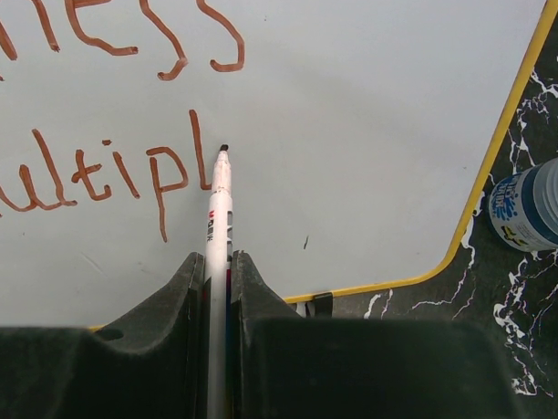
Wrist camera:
the camera and point <199, 308> more than 10 in apart? Return a boolean.
=> False
Is point <313, 249> in front of point <371, 64>, as seen from the camera? Return a boolean.
=> False
Report the depth value at point <116, 101>. Report lengths in inches. Roughly is fine.
=> About 6 in
